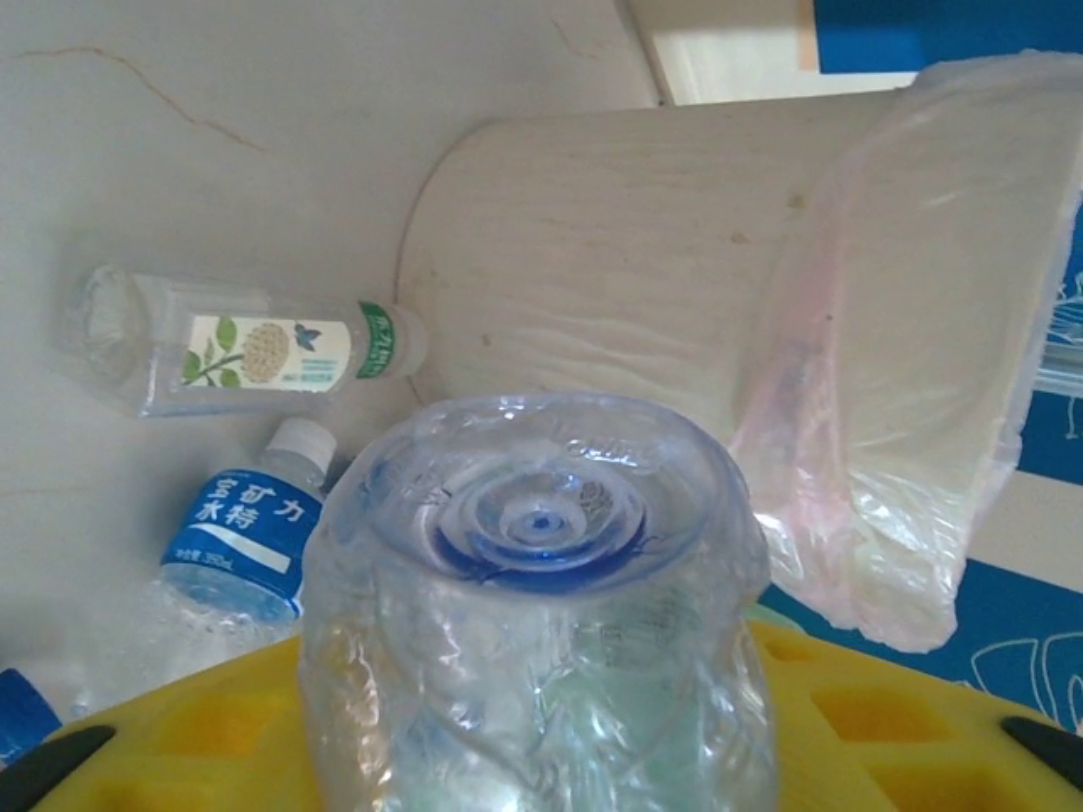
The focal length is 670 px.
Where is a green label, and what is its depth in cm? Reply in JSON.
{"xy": [381, 330], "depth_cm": 32.9}
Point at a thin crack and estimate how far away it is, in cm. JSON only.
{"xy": [76, 49], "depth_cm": 23.4}
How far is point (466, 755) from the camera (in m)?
0.064
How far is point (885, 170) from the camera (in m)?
0.241
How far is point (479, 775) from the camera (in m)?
0.064
